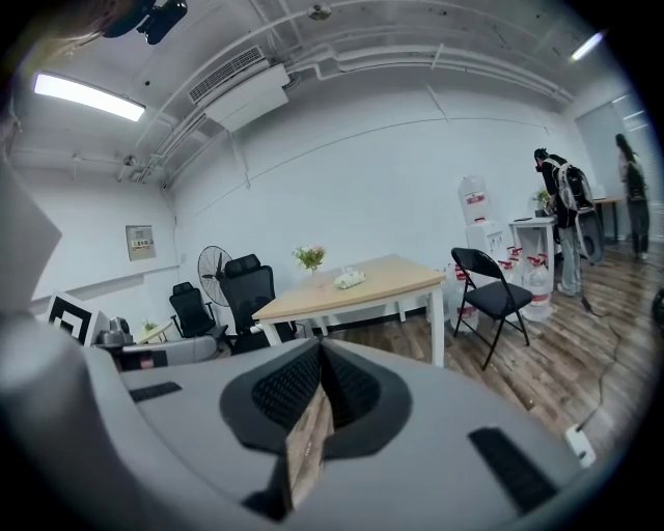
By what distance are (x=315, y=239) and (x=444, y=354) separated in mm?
1616

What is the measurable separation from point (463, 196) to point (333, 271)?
1622mm

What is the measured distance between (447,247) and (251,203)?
2.38 metres

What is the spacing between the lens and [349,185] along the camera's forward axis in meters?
1.57

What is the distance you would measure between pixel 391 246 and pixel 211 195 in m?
2.60

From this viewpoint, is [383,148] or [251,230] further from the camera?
[251,230]

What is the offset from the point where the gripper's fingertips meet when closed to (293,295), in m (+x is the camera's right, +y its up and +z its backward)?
(-0.226, -0.163, -0.973)

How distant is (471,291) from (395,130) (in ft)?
6.00

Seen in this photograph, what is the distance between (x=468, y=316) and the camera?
1.02m

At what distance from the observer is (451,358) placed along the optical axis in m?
0.88

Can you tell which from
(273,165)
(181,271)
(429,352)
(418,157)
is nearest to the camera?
(429,352)

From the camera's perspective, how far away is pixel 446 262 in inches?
57.85

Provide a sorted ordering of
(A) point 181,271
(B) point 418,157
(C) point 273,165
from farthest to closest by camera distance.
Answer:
(A) point 181,271
(C) point 273,165
(B) point 418,157

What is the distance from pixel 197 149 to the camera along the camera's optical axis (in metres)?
1.75

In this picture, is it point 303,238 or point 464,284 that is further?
point 303,238

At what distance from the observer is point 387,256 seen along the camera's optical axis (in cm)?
149.5

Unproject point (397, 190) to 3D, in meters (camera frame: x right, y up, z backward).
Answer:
(0.757, 0.783, -1.477)

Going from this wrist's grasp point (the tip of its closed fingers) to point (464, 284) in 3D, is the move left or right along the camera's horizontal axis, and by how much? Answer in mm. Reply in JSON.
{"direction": "right", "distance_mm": 1145}

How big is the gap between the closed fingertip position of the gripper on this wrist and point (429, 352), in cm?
139.1

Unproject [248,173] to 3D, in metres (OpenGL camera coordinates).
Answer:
(-1.033, 1.213, -1.796)

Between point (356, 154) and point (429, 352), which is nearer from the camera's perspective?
point (429, 352)

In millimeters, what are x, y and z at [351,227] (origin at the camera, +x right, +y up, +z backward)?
(266, 392, -1627)

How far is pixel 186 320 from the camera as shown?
75.82 inches

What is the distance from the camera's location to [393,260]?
3.945 ft

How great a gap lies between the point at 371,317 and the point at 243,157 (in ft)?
8.78

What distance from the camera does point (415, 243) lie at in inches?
59.58

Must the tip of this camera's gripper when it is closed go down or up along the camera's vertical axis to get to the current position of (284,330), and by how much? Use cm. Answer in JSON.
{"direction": "down", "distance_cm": 44.9}
